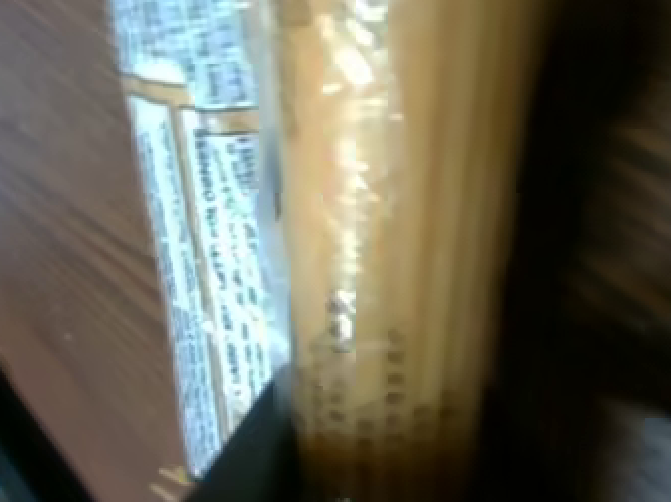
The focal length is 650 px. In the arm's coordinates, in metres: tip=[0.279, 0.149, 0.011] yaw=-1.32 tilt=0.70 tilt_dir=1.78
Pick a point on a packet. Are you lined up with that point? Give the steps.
Packet: pixel (388, 211)
Where the gripper would land if lowered straight down: (467, 331)
Offset right in the image ≈ 0.011 m (as if seen from straight overhead; perspective puts the point's pixel left of the landing spot)
Offset up in the image ≈ 0.040 m
Image right, in the arm's axes = (cos(yaw), sin(yaw)) = (cos(-1.32), sin(-1.32)) = (0.248, -0.969)
Image up, in the arm's axes = (-sin(yaw), cos(yaw)) = (0.969, 0.248)
Move = offset right × image right + offset up × image up = 0.011 × (0.248, -0.969) + 0.040 × (0.969, 0.248) = (0.041, -0.001) m
Target = tip + move = (0.279, 0.149) + (0.041, -0.001) = (0.320, 0.148) m
Distance to move = √(0.041² + (-0.001)²) = 0.041 m
Lined up (within 0.02 m)? 0.041 ≥ 0.02, so no
